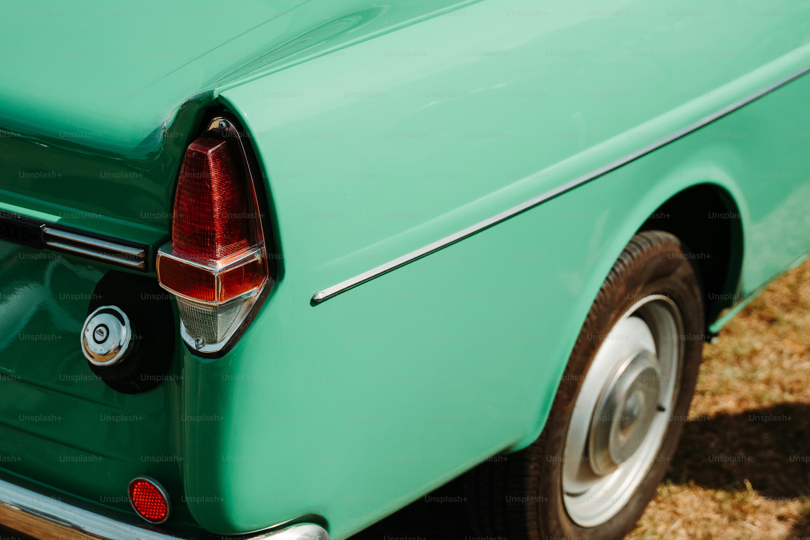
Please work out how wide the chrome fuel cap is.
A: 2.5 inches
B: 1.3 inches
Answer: A
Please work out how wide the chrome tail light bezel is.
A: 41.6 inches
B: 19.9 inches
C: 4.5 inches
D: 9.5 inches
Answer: C
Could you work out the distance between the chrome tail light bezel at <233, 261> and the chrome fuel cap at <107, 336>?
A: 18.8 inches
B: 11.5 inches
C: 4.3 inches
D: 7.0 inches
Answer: D
